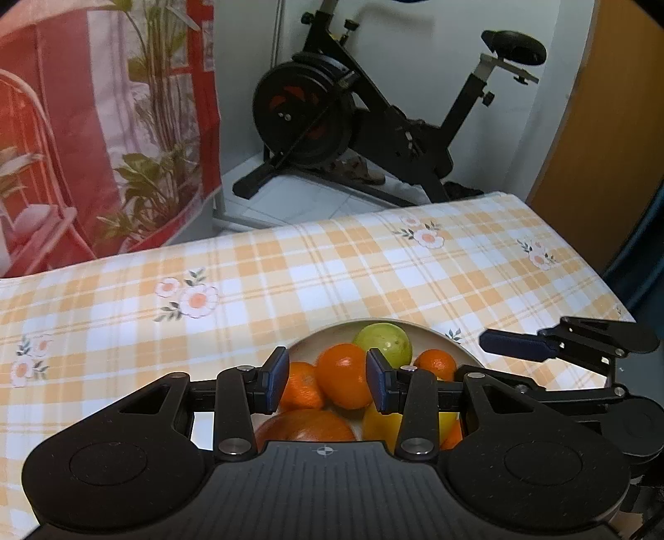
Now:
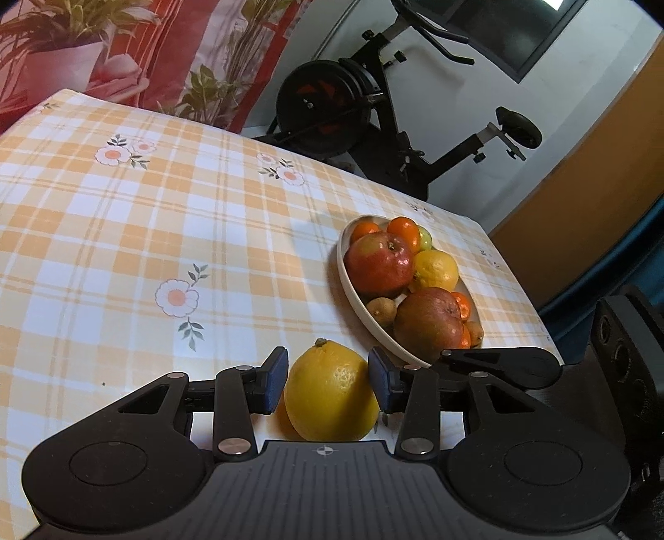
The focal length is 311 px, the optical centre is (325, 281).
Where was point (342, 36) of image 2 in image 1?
[289, 26]
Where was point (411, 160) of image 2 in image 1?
[413, 135]
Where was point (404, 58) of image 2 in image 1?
[355, 25]
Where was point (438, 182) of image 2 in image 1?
[457, 142]
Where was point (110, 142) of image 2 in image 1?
[20, 351]
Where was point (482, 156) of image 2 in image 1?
[491, 95]
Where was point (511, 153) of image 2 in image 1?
[520, 78]
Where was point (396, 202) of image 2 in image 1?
[375, 243]
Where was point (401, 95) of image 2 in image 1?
[378, 63]
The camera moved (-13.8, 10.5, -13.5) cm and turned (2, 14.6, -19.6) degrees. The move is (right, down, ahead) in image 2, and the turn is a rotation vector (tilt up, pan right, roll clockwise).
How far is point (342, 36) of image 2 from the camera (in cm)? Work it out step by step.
In image 1: (289, 26)
Lens distortion: too large to triangulate
Estimated depth ≈ 124.4 cm
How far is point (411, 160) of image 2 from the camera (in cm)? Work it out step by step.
In image 1: (413, 135)
Lens distortion: too large to triangulate
Estimated depth ≈ 101.2 cm
